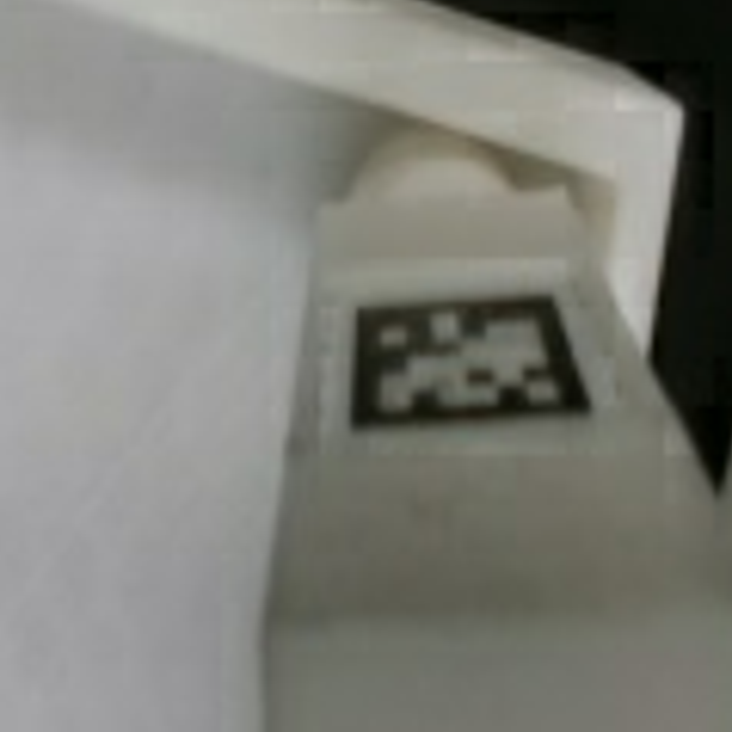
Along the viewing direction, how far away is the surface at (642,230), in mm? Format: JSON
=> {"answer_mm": 124}
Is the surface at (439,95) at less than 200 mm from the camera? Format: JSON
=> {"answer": true}
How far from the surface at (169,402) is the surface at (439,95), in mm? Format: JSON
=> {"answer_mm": 49}
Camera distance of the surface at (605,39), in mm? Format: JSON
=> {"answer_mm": 145}
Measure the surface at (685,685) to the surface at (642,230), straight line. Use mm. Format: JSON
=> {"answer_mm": 67}
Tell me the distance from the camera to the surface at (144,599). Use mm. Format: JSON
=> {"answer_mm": 145}
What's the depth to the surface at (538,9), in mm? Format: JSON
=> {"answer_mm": 144}
